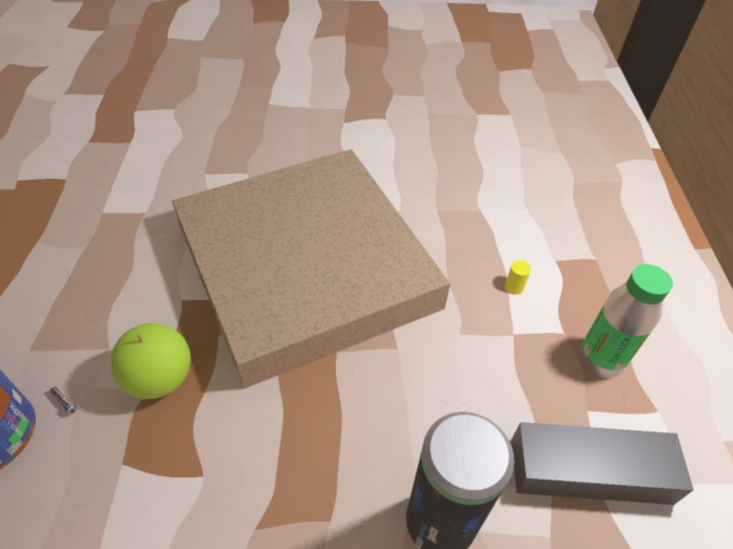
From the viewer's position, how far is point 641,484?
1.400 ft

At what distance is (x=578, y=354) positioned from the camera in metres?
0.535

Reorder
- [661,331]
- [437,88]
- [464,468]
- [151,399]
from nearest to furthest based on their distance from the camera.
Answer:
[464,468] < [151,399] < [661,331] < [437,88]

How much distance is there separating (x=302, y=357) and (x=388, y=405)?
86mm

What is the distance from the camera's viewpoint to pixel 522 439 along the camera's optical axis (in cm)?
44.7

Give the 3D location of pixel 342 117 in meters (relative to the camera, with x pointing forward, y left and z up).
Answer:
(0.760, 0.032, 0.207)

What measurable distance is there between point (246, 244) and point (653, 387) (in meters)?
0.395

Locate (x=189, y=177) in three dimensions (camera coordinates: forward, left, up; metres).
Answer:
(0.678, 0.207, 0.114)

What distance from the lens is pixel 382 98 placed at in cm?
79.0

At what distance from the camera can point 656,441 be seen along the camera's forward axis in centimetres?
44.9

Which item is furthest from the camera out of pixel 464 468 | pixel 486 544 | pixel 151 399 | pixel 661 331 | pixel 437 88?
pixel 437 88

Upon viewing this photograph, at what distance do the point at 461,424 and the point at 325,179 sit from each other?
35.0 centimetres

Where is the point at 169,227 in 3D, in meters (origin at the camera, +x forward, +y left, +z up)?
(0.626, 0.213, 0.051)

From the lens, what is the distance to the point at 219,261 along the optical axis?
54.3cm

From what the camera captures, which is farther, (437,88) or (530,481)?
(437,88)

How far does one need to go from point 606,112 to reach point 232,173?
1.642 ft

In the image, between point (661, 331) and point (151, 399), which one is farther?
point (661, 331)

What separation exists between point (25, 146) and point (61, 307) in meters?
0.272

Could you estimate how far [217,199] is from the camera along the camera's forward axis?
0.596 metres

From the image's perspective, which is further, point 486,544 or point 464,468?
point 486,544

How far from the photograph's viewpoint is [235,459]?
465 millimetres

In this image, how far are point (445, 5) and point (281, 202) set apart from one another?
570mm

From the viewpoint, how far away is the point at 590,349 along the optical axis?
50.9cm
